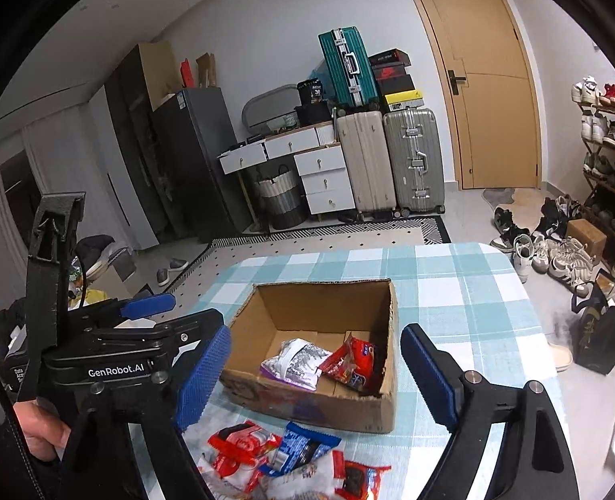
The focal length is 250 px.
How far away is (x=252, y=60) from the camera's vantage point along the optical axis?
1.731 metres

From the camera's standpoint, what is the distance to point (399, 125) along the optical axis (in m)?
1.356

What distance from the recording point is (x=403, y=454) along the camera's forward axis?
0.587ft

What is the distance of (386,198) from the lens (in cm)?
166.1

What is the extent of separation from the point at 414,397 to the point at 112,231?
3.664 meters

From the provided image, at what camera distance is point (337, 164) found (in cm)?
163.9

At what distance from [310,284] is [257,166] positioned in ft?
6.935

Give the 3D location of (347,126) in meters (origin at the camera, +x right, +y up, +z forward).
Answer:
(0.254, 0.821, 1.474)

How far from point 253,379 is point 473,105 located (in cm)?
233.6

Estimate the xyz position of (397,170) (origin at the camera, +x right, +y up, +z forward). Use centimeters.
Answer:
(60.0, 54.0, 153.1)

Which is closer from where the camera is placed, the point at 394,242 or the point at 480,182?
the point at 394,242

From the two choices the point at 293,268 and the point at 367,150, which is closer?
the point at 293,268

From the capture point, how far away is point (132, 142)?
2.005m

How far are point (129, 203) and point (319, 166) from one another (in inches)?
95.25

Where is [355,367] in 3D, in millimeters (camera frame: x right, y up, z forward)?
(52, -129, 246)

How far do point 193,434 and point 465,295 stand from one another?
48.1cm

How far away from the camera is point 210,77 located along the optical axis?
1.829 m

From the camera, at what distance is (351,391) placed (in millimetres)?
263

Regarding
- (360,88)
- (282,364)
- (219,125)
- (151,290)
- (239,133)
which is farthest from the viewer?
(239,133)

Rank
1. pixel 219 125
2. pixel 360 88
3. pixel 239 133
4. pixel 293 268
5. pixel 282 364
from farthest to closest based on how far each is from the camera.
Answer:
pixel 239 133 > pixel 219 125 > pixel 360 88 > pixel 293 268 > pixel 282 364

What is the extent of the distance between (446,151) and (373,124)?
844 millimetres

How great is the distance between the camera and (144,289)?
5.245 ft

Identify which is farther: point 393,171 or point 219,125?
point 219,125
